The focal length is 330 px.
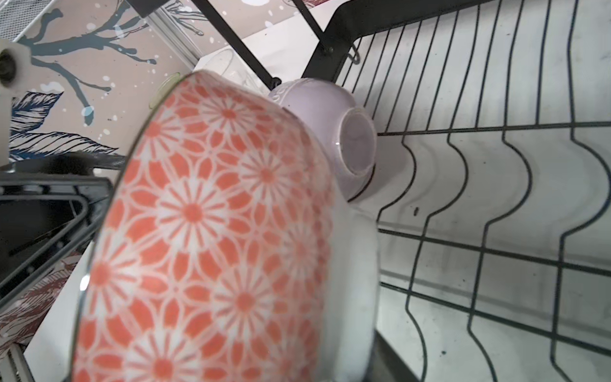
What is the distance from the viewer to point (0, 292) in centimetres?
12.7

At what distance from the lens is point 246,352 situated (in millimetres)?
63

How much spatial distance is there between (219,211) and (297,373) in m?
0.035

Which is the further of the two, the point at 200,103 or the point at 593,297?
the point at 593,297

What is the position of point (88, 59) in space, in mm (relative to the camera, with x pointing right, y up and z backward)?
(-492, 278, -634)

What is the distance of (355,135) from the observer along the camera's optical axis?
0.262 meters

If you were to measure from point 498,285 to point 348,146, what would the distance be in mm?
123

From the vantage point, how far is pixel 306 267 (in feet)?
0.234

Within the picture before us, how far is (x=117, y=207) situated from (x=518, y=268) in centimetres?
24.7

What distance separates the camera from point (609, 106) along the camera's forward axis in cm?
25.0

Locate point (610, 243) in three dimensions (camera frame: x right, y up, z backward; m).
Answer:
(0.165, -0.025, -0.224)

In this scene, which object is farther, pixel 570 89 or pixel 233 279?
pixel 570 89

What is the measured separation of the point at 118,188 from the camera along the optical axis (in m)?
0.057

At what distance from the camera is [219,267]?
61 millimetres

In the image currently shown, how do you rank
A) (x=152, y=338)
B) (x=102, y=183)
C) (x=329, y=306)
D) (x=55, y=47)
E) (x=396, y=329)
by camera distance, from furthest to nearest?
(x=55, y=47), (x=396, y=329), (x=102, y=183), (x=329, y=306), (x=152, y=338)

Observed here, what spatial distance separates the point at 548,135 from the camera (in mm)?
258

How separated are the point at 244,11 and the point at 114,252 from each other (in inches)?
29.44

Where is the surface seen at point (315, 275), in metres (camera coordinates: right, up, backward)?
(0.001, -0.016, -0.073)

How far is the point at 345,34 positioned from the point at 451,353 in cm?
32.4

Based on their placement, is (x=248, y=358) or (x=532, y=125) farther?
(x=532, y=125)

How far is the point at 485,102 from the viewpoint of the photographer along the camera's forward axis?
11.58 inches

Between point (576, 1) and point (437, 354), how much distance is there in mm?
285

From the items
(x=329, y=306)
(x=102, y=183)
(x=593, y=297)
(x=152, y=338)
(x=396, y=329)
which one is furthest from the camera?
(x=396, y=329)
